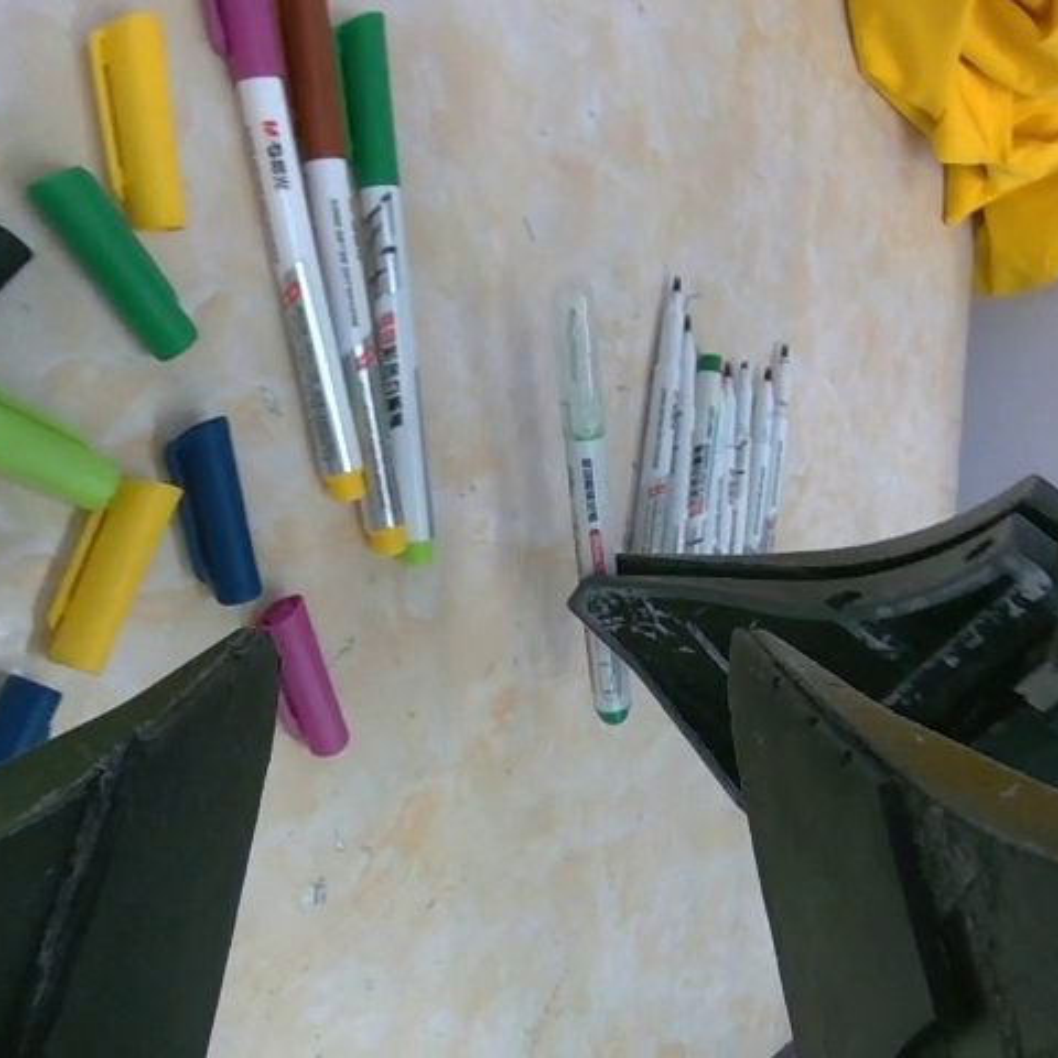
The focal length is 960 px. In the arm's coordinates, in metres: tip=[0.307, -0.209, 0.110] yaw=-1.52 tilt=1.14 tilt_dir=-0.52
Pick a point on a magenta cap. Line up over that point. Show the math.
Magenta cap: pixel (307, 693)
Spot straight below the gripper: (167, 614)
Error right in the image ≈ 0.033 m
Error up in the image ≈ -0.021 m
Image right, in the arm's axes = (cos(yaw), sin(yaw)) = (cos(-1.52), sin(-1.52)) = (0.051, -0.999)
Image up, in the arm's axes = (-sin(yaw), cos(yaw)) = (0.999, 0.051)
Move = error right * image right + error up * image up = 0.033 * (0.051, -0.999) + (-0.021) * (0.999, 0.051) = (-0.019, -0.034) m
New position = tip + move = (0.307, -0.209) + (-0.019, -0.034) = (0.288, -0.243) m
Length of the move = sqrt((-0.019)^2 + (-0.034)^2) = 0.039 m
Lined up before moving (within 0.02 m)? 0.039 >= 0.02, so no
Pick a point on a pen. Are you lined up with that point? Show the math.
Pen: pixel (247, 60)
Spot straight below the gripper: (167, 614)
Error right in the image ≈ 0.010 m
Error up in the image ≈ 0.124 m
Image right, in the arm's axes = (cos(yaw), sin(yaw)) = (cos(-1.52), sin(-1.52)) = (0.051, -0.999)
Image up, in the arm's axes = (-sin(yaw), cos(yaw)) = (0.999, 0.051)
Move = error right * image right + error up * image up = 0.010 * (0.051, -0.999) + 0.124 * (0.999, 0.051) = (0.124, -0.004) m
New position = tip + move = (0.307, -0.209) + (0.124, -0.004) = (0.431, -0.213) m
Length of the move = sqrt(0.124^2 + (-0.004)^2) = 0.124 m
Lined up (within 0.02 m)? 0.124 >= 0.02, so no
